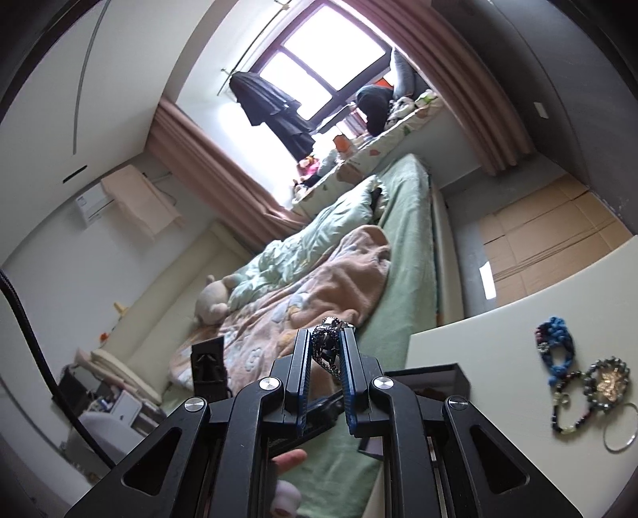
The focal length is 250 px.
range delta the spot at [124, 260] minus the spot at [260, 325]	99 cm
the spot at [267, 174] depth	220 cm
the spot at [251, 207] observed depth	205 cm
the spot at [504, 159] distance to camera	110 cm
viewer distance to the spot at [210, 242]	239 cm
the spot at [143, 170] z distance from camera	201 cm
